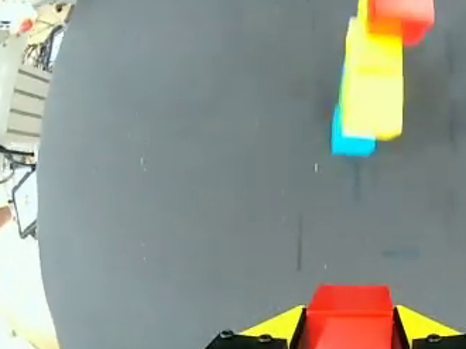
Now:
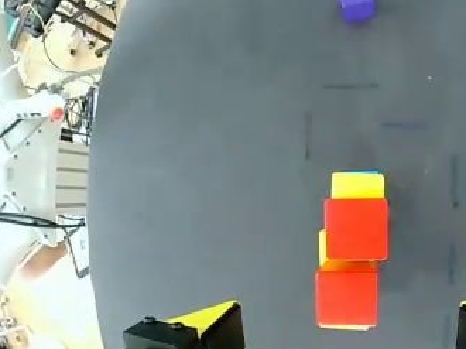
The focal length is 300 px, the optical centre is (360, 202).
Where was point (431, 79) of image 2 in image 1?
out of view
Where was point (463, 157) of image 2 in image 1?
[458, 38]
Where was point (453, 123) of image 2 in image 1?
[448, 11]
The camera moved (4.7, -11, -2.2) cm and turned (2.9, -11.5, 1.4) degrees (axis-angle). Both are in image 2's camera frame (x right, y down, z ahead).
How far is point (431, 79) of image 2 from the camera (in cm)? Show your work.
Match in image 1: out of view, so can't triangulate
Estimated depth ≈ 25.4 cm
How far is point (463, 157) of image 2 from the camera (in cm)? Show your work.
Match in image 1: (458, 38)
Lens distortion: too large to triangulate
Estimated depth ≈ 25.4 cm
